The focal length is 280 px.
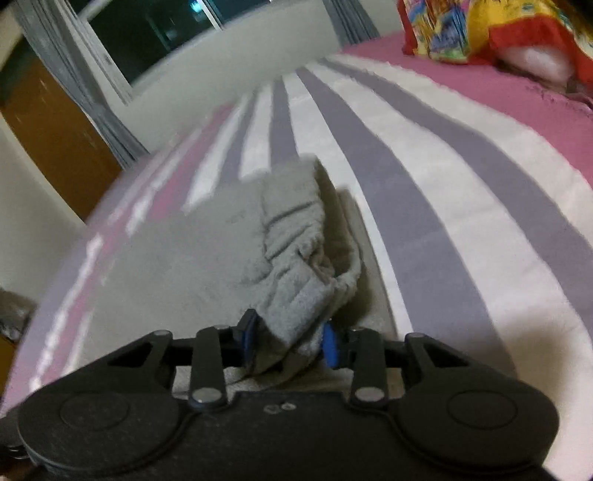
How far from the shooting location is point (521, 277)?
12.4 centimetres

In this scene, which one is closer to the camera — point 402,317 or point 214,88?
point 402,317

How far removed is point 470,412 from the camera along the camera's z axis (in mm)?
43

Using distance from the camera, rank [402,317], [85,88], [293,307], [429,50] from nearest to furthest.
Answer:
[293,307]
[402,317]
[429,50]
[85,88]

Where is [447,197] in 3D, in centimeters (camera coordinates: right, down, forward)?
(12.6, -4.4, 19.1)

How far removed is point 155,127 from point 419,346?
2.107 meters

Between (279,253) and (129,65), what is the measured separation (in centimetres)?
212.9

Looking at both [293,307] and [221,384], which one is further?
[293,307]

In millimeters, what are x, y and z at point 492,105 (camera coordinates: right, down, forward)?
(264, -192, 246)

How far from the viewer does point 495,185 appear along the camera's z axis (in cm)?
17.3

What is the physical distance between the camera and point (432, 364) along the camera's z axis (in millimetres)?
66

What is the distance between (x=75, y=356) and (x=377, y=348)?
0.413m

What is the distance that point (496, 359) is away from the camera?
108 millimetres

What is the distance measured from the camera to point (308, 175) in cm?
18.4

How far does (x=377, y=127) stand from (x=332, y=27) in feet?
5.523

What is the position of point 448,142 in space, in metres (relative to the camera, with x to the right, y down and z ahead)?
(0.163, -0.114, 0.233)

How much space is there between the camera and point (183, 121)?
1.676 m

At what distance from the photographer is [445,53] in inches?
15.64

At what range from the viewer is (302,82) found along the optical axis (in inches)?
26.63

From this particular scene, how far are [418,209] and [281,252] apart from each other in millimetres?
120

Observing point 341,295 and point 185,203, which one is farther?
point 185,203

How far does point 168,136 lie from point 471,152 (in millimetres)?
1992

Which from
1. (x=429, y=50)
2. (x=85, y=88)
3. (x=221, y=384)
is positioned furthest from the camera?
(x=85, y=88)
